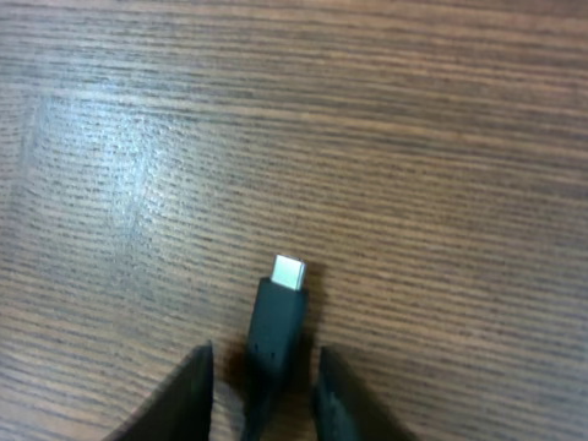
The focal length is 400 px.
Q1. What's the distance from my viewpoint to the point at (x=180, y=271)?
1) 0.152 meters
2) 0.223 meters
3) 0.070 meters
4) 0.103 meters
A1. 4)

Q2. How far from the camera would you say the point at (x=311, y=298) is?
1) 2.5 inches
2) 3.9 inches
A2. 2)

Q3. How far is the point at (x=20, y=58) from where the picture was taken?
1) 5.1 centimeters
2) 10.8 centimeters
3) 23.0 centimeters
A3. 2)

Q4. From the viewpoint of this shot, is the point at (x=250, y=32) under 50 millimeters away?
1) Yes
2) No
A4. 2)

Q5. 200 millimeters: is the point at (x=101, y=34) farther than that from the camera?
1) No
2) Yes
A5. 1)

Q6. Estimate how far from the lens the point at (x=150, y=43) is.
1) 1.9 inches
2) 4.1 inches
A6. 2)

